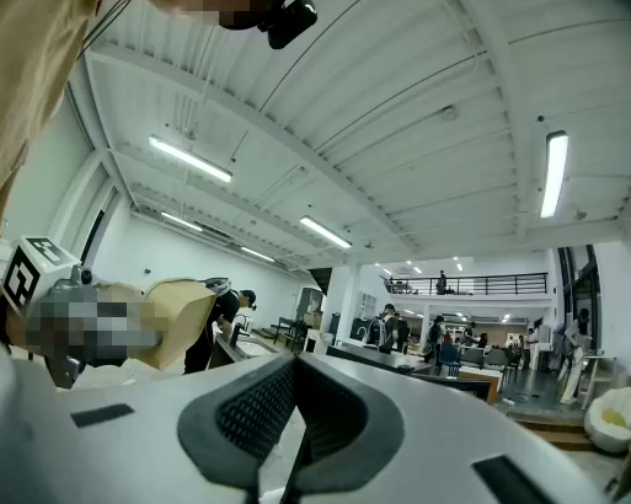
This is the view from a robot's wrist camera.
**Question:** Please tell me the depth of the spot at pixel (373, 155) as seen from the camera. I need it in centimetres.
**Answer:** Maybe 191.3 centimetres.

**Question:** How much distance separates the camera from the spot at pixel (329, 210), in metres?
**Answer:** 3.159 metres or so.

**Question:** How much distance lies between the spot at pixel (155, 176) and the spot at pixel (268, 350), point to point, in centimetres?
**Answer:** They're about 391.4 centimetres apart.

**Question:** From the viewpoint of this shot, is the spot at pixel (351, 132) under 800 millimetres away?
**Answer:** no

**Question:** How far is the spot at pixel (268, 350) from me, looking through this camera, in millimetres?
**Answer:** Close to 1522 millimetres.

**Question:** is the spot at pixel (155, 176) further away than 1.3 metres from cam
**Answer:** yes

